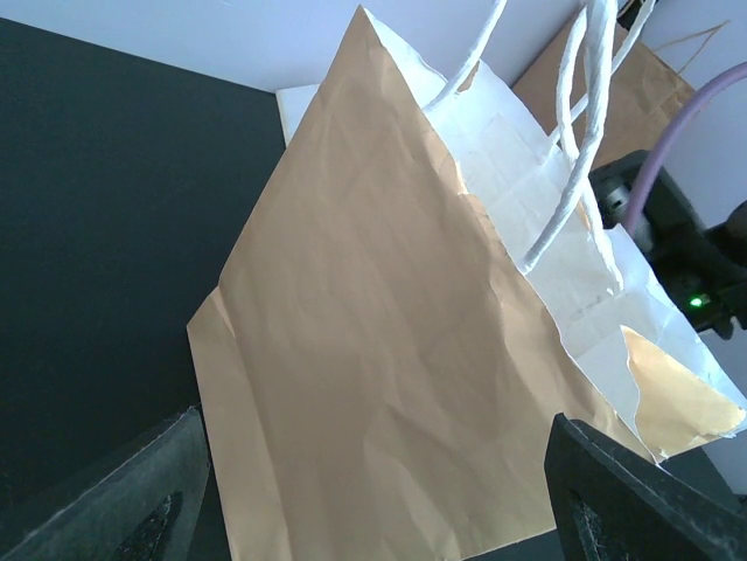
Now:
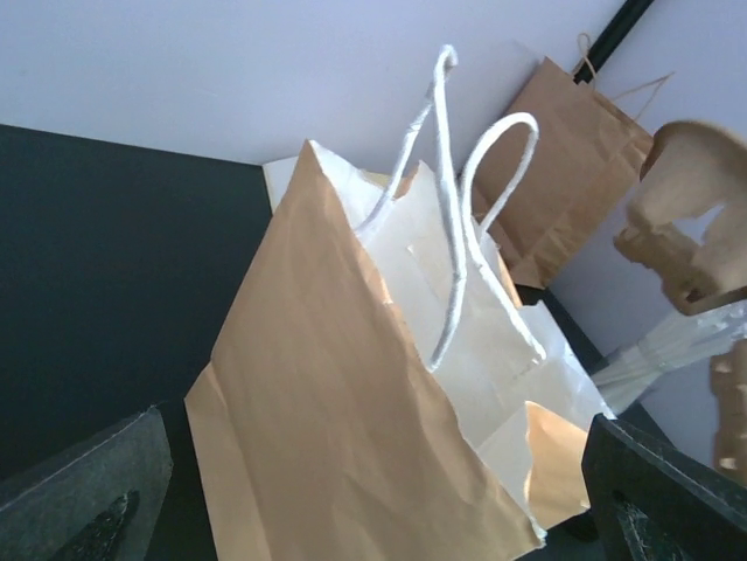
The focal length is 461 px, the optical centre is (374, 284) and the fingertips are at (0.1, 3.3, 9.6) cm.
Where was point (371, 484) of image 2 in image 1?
[421, 415]
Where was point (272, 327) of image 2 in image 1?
[299, 238]
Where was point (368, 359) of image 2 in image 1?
[429, 265]
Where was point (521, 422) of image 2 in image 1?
[616, 348]
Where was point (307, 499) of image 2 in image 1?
[331, 433]
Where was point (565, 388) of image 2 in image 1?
[649, 322]
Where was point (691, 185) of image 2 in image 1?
out of view
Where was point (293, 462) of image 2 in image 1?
[315, 391]
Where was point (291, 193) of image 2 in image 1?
[332, 77]
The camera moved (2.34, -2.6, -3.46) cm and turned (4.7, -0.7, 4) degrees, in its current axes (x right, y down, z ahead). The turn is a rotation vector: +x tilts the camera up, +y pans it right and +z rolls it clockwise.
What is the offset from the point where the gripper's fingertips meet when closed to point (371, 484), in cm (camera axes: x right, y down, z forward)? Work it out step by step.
Match in image 1: (421, 415)
Lens distortion: small
Without the rotation = (421, 415) rotated by (-4.7, 0.7, -4) degrees = (439, 453)
Disparity in x = 439 - 371 = 68 px
Pixels from centre = 439 - 374 = 65 px
Depth = (focal length * move right - pixels from centre * move ahead) / disparity = (461 * 2.34 - 65 * (-3.46)) / 68 = (1078.74 - (-224.9)) / 68 = 1303.64 / 68 = 19.2 cm
Right of the camera = (x - centre x) * depth / focal length = (371 - 374) * 19.2 / 461 = -0.1 cm
Down from the camera = (y - centre y) * depth / focal length = (484 - 284) * 19.2 / 461 = 8.3 cm
From the fingertips = (right, down, depth) - fingertips = (-0.1, 8.3, 19.2) - (0.1, 3.3, 9.6) = (-0.2, 5.0, 9.6) cm
Between the fingers? no
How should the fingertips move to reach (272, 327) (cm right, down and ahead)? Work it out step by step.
Match in image 1: (299, 238)
Lens distortion: small
Without the rotation = (299, 238) rotated by (-4.7, 0.7, -4) degrees = (303, 281)
Disparity in y = 281 - 327 = -46 px
Pixels from centre = 281 - 284 = -3 px
Depth = (focal length * move down - pixels from centre * move ahead) / disparity = (461 * (-2.6) - (-3) * (-3.46)) / (-46) = (-1198.6 - 10.38) / (-46) = -1208.98 / (-46) = 26.3 cm
Right of the camera = (x - centre x) * depth / focal length = (272 - 374) * 26.3 / 461 = -5.8 cm
Down from the camera = (y - centre y) * depth / focal length = (327 - 284) * 26.3 / 461 = 2.5 cm
From the fingertips = (right, down, depth) - fingertips = (-5.8, 2.5, 26.3) - (0.1, 3.3, 9.6) = (-5.9, -0.8, 16.7) cm
Between the fingers? no
